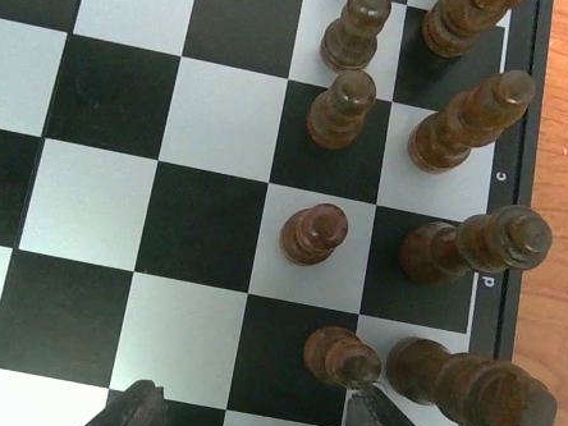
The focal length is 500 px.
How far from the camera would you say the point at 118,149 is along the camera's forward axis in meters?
0.139

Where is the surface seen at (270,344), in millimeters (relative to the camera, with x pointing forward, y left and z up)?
(136, 4, -36)

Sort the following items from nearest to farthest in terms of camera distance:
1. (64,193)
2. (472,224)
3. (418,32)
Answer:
(472,224) < (64,193) < (418,32)

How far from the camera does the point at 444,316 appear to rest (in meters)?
0.144

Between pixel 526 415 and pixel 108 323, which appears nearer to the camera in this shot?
pixel 526 415

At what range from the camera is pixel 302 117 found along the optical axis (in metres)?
0.148

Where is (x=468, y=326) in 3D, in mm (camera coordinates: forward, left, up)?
(145, -53, -33)

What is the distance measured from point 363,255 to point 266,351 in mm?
38

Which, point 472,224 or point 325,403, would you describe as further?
point 325,403

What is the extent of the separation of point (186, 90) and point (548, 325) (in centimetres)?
13.7

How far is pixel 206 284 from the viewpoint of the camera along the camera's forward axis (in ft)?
0.448

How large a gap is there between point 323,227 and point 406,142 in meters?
0.050

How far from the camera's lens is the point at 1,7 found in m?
0.141

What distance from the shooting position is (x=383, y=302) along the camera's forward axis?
14.2 cm

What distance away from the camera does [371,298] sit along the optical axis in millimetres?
142

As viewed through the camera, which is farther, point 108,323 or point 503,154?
point 503,154

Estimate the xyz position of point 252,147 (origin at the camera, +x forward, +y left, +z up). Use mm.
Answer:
(145, 9, 19)

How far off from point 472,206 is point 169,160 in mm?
89

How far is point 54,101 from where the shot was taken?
0.456 ft

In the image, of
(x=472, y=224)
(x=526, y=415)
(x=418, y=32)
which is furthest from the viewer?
(x=418, y=32)

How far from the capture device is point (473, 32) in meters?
0.143

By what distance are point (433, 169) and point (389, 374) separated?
0.059 meters

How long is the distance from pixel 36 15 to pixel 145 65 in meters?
0.035
